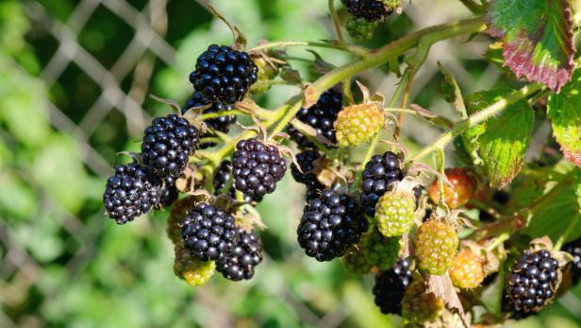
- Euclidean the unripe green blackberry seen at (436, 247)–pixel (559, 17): 3.1 inches.
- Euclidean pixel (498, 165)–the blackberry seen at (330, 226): 2.6 inches.
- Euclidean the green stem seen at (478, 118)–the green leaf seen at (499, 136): 0.6 inches.
